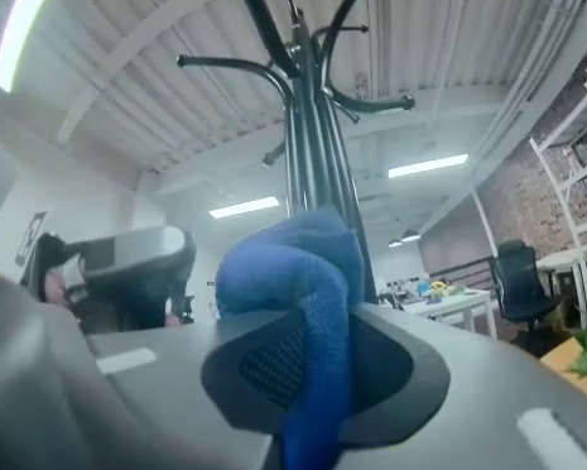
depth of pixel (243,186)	3.49 metres
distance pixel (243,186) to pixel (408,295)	3.24 metres
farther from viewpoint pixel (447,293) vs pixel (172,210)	pixel (172,210)
